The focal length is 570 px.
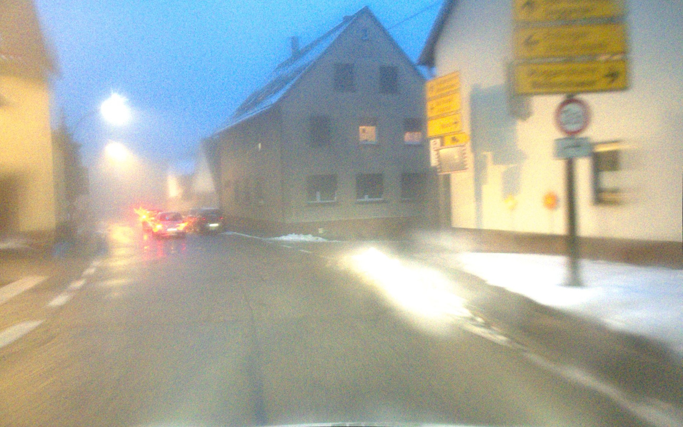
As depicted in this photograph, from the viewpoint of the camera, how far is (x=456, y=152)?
15.2 metres

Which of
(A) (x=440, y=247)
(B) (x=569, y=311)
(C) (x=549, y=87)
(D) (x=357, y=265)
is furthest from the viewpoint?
(A) (x=440, y=247)

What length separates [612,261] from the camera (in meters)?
12.5

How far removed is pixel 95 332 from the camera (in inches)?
292

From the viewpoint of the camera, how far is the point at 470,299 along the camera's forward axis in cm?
929

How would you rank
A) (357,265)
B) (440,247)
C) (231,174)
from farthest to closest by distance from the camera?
(231,174), (440,247), (357,265)

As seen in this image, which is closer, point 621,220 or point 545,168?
point 621,220

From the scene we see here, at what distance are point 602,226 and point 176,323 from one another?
9.59 metres

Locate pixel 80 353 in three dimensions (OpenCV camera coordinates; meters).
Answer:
(-2.96, 1.52, 6.38)

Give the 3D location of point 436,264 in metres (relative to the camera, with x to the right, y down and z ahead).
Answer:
(2.12, 1.24, 13.62)

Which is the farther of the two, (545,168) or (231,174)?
(231,174)

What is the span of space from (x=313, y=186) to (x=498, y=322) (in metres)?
23.6

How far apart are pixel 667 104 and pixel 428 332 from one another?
7.61 metres

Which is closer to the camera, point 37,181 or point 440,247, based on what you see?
point 440,247

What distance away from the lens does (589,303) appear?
328 inches

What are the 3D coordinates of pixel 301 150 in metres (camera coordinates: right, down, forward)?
(-2.40, -2.98, 30.10)

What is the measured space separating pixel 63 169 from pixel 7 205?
7589 mm

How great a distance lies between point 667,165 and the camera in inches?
453

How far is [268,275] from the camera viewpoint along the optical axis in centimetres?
1371

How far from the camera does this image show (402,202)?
3268 cm

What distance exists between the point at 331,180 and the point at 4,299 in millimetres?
21605

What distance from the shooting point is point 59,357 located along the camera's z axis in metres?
6.28

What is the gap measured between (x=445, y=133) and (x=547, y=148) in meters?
2.89
